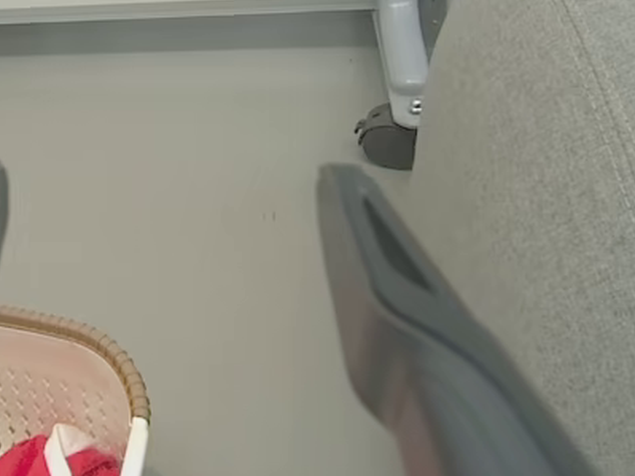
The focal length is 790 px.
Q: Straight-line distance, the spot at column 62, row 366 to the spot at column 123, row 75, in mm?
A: 483
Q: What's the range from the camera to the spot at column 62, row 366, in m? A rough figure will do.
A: 0.48
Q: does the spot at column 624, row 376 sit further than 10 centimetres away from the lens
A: Yes
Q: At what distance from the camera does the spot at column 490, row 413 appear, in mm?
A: 80
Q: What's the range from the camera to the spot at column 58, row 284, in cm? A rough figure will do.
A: 67
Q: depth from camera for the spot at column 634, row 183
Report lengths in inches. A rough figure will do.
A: 12
